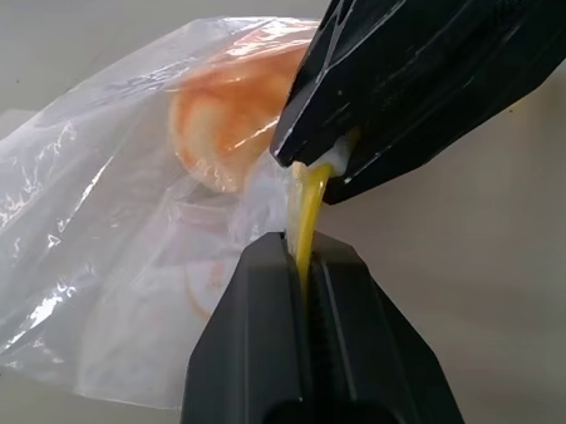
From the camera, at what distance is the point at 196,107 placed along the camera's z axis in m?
0.17

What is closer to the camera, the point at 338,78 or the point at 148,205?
the point at 338,78

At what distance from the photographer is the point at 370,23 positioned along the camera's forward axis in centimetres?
7.6

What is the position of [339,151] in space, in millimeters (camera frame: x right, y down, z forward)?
(10, -11, 89)

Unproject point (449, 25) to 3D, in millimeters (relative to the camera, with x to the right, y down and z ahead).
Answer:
(25, -28, 75)

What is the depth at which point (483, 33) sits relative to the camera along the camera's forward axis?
0.08 metres

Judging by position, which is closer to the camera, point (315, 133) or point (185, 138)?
point (315, 133)

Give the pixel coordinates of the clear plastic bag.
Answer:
[58,231]

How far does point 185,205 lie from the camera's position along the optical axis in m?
0.17

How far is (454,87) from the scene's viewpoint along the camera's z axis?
0.08 m

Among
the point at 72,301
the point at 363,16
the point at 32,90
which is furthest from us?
the point at 32,90

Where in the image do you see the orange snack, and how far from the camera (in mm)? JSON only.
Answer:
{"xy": [220, 117], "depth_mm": 175}

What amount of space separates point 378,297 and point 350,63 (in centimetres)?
3.6

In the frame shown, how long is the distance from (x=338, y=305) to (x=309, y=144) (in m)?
0.03

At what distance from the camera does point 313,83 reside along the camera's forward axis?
3.32 inches

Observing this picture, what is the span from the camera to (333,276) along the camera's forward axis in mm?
73

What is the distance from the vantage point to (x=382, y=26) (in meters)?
0.07

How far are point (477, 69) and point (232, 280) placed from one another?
52mm
